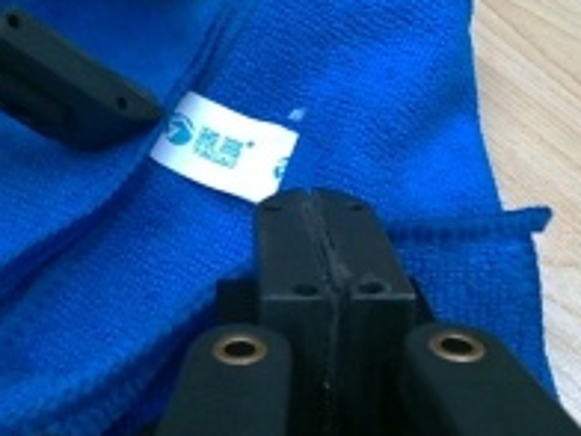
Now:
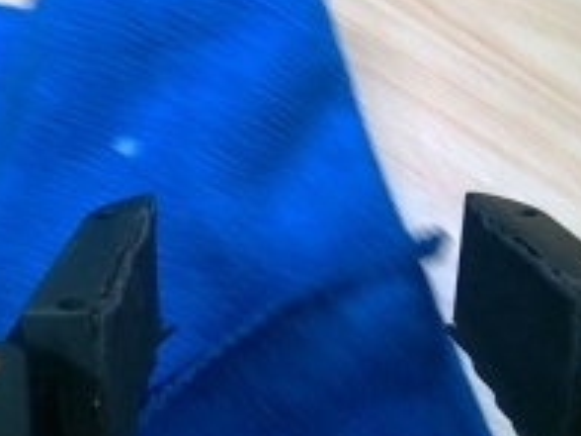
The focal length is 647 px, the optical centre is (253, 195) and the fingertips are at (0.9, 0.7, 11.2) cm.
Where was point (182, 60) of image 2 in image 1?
[351, 53]
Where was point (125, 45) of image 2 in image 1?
[310, 34]
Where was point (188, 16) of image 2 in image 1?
[362, 20]
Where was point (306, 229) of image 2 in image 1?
[428, 199]
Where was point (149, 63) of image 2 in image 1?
[326, 51]
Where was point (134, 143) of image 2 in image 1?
[305, 110]
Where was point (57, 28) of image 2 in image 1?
[261, 10]
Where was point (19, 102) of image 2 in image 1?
[222, 62]
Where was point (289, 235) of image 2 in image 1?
[414, 200]
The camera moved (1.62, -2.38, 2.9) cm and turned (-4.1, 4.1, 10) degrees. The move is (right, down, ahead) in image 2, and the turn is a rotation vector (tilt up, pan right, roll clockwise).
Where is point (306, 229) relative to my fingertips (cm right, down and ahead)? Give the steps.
In image 1: (428, 199)
Lens distortion: small
Corrected for the turn = (428, 199) rotated by (4.1, -4.1, -10) degrees = (374, 127)
Shift in y = 127 - 229 = -102 px
Pixels from centre = 127 - 195 = -68 px
Depth = (focal length * move down - pixels from centre * move ahead) / shift = (647 * (-2.38) - (-68) * 2.9) / (-102) = (-1539.86 - (-197.2)) / (-102) = -1342.66 / (-102) = 13.2 cm
Right of the camera = (x - centre x) * depth / focal length = (306 - 253) * 13.2 / 647 = 1.1 cm
Down from the camera = (y - centre y) * depth / focal length = (229 - 195) * 13.2 / 647 = 0.7 cm
Offset = (right, down, depth) - fingertips = (1.1, 0.7, 13.2) - (0.9, 0.7, 11.2) = (0.2, 0.0, 2.0) cm
Would the fingertips close on that exact spot? no
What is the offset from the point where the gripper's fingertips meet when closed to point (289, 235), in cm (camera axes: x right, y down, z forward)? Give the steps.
In image 1: (414, 200)
Lens distortion: small
Corrected for the turn = (414, 200) rotated by (4.1, -4.1, -10) degrees = (361, 130)
Shift in y = 130 - 235 = -105 px
Pixels from centre = 130 - 195 = -65 px
Depth = (focal length * move down - pixels from centre * move ahead) / shift = (647 * (-2.38) - (-65) * 2.9) / (-105) = (-1539.86 - (-188.5)) / (-105) = -1351.36 / (-105) = 12.9 cm
Right of the camera = (x - centre x) * depth / focal length = (289 - 253) * 12.9 / 647 = 0.7 cm
Down from the camera = (y - centre y) * depth / focal length = (235 - 195) * 12.9 / 647 = 0.8 cm
Offset = (right, down, depth) - fingertips = (0.7, 0.8, 12.9) - (0.9, 0.7, 11.2) = (-0.2, 0.1, 1.7) cm
Would the fingertips close on that exact spot? no
